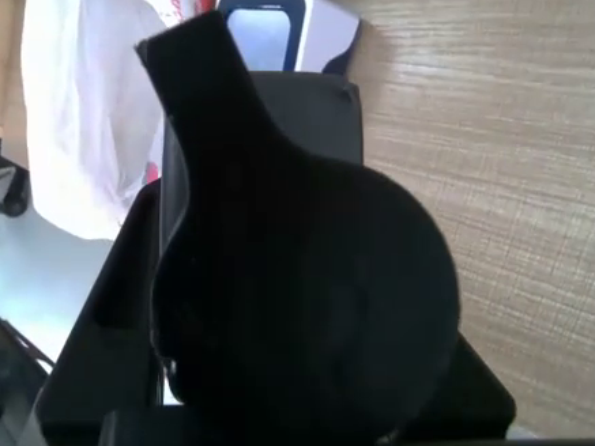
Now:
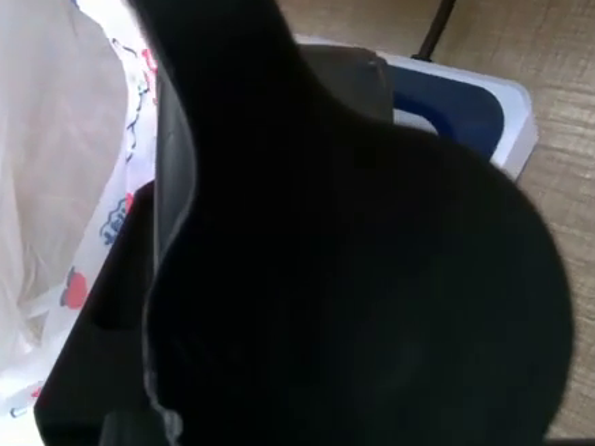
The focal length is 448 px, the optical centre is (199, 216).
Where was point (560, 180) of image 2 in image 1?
[374, 41]
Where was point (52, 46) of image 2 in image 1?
[128, 33]
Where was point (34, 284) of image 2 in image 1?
[125, 181]
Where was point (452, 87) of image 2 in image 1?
out of view
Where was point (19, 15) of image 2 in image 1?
[108, 17]
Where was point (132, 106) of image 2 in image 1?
hidden
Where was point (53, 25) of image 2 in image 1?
[128, 20]
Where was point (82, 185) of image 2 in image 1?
[150, 113]
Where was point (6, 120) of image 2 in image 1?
[103, 82]
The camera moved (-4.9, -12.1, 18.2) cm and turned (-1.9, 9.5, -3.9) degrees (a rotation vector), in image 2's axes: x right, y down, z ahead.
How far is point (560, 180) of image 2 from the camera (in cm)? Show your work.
Match in image 1: (374, 41)
Lens distortion: small
Without the rotation = (374, 41) rotated by (1.9, -9.5, 3.9) degrees = (306, 42)
Parallax in x = 306 - 560 = -254 px
Pixels from centre = 306 - 199 = 107 px
Depth = (focal length · move right - pixels from centre · move ahead) / parallax = (448 · (-4.9) - 107 · 18.2) / (-254) = (-2195.2 - 1947.4) / (-254) = -4142.6 / (-254) = 16.3 cm
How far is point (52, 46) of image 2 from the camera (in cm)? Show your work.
Match in image 1: (128, 33)
Lens distortion: small
Without the rotation = (128, 33) rotated by (1.9, -9.5, 3.9) degrees = (62, 0)
Parallax in y = 0 - 46 = -46 px
Pixels from centre = 0 - 216 = -216 px
Depth = (focal length · move down - pixels from centre · move ahead) / parallax = (448 · (-12.1) - (-216) · 18.2) / (-46) = (-5420.8 - (-3931.2)) / (-46) = -1489.6 / (-46) = 32.4 cm
